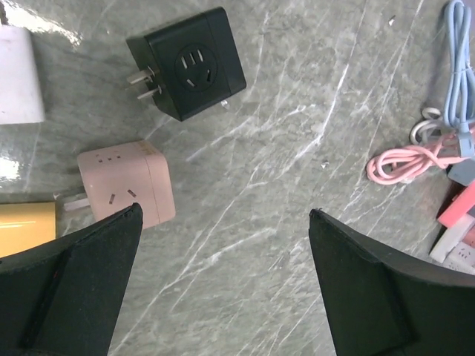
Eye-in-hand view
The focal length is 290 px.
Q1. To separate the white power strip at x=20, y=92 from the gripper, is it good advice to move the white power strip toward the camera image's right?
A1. no

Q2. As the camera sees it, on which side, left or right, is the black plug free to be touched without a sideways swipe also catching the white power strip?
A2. right

